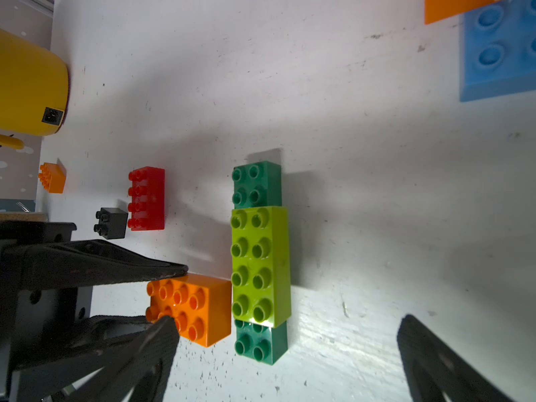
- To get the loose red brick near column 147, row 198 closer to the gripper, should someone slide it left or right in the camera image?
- right
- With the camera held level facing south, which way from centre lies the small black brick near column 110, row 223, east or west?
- east
